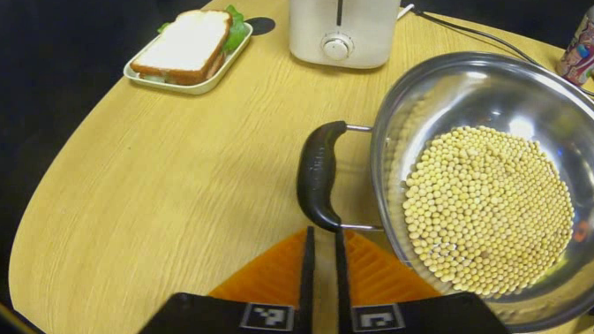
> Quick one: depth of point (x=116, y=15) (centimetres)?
41.8 centimetres or so.
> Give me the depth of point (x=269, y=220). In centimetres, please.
Approximately 20.8 centimetres.
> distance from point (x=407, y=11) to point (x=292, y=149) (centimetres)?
The distance is about 33.7 centimetres.
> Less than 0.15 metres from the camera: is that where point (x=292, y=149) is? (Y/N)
N
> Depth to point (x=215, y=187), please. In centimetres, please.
Close to 22.3 centimetres.
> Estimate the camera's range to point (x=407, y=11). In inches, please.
Close to 14.2 inches.
